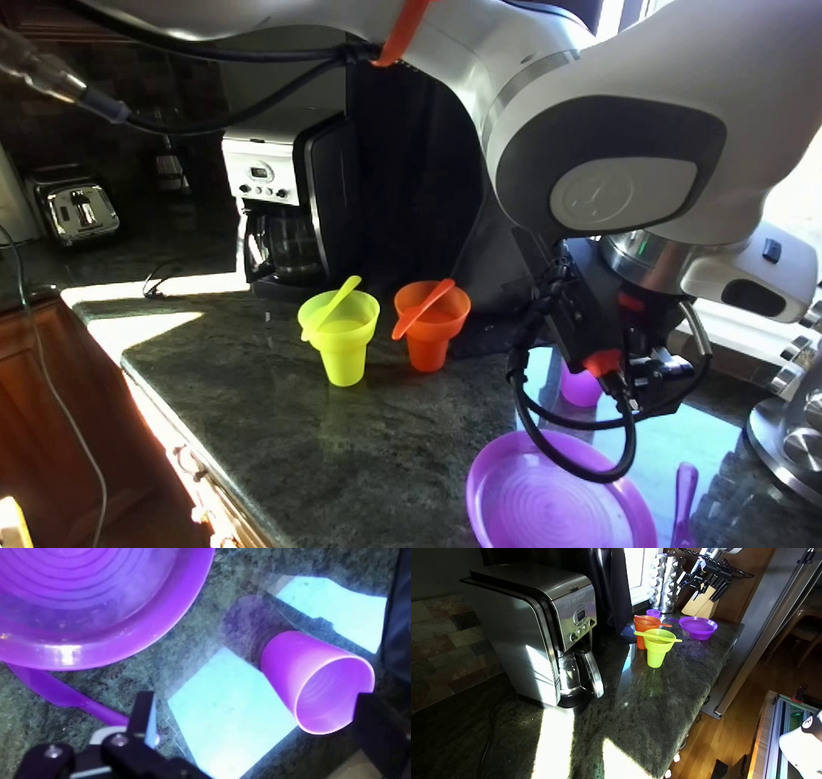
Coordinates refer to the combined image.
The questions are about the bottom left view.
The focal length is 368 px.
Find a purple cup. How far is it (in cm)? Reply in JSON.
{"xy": [286, 661], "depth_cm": 32.2}
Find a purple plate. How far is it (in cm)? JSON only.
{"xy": [61, 586], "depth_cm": 23.9}
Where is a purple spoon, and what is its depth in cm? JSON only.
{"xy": [65, 693], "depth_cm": 32.4}
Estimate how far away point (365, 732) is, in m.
0.149
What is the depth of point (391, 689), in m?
0.450
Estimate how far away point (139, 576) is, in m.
0.246
